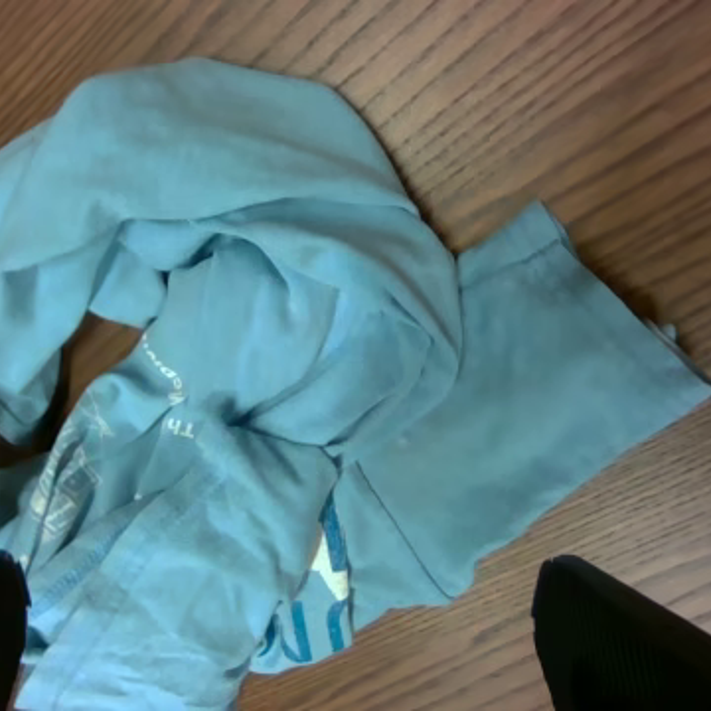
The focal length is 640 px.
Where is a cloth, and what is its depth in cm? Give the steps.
Position in the image: (370, 394)
Opposite edges: (121, 73), (395, 605)
Apparent size = √((395 - 121)² + (605 - 73)²) = 598 px
Physical size ≈ 24.2 cm
Distance from the camera = focal length · physical size / apparent size = 640 · 24.2 / 598 = 25.9 cm
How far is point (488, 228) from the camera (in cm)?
23.4
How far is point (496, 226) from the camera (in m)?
0.233
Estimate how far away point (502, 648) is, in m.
0.283
